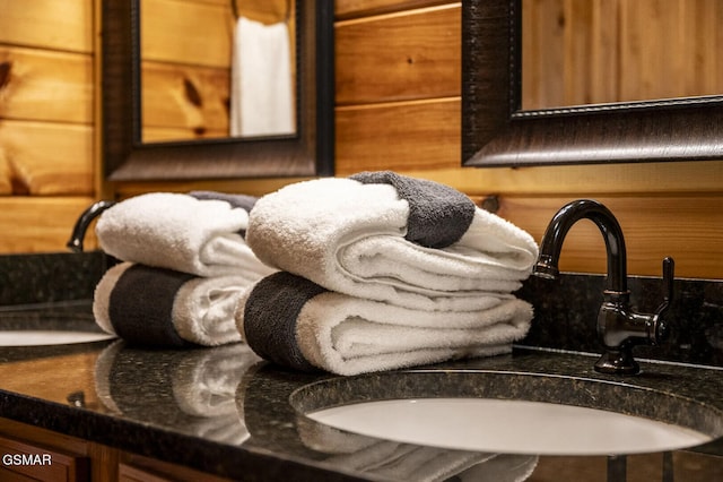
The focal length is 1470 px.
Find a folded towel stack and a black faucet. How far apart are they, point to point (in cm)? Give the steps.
Folded towel stack: at (383, 276), depth ≈ 154.0 cm
Black faucet: at (615, 292), depth ≈ 152.3 cm
Offset across the image ≈ 24.0 cm
Depth offset = 154.0 − 152.3 = 1.7 cm
Straight-line distance = √(offset across the image² + depth offset²) = √(24.0² + 1.7²) = 24.1 cm
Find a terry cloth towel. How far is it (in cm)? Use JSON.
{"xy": [369, 328], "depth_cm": 154.0}
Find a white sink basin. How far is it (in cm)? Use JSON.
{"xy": [506, 425], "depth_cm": 148.5}
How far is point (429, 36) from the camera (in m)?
1.810
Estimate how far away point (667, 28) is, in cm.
157.3
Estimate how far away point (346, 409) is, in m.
1.489
